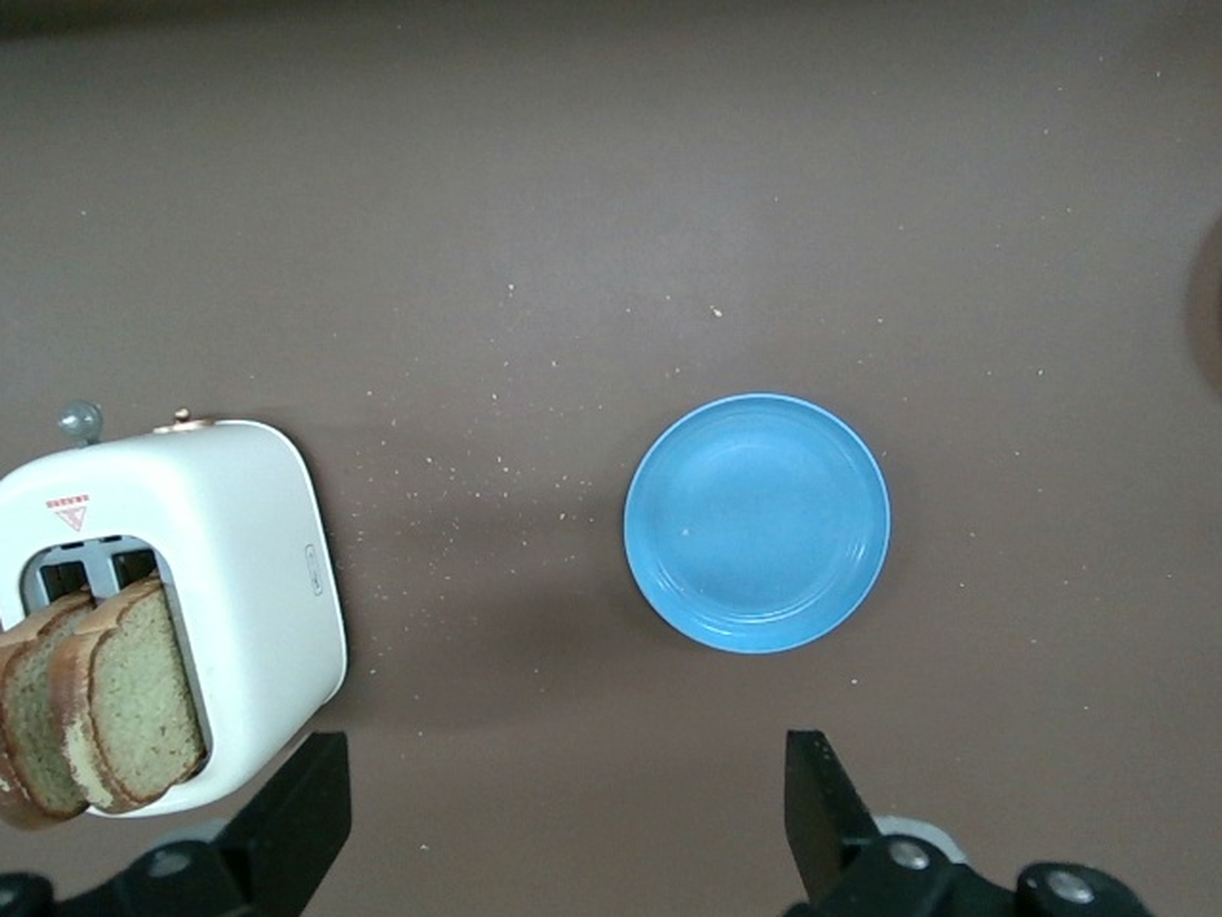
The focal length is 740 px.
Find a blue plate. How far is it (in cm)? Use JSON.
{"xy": [757, 522], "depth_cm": 56.7}
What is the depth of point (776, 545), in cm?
56.9
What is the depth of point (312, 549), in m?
0.535
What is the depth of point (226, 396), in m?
0.560
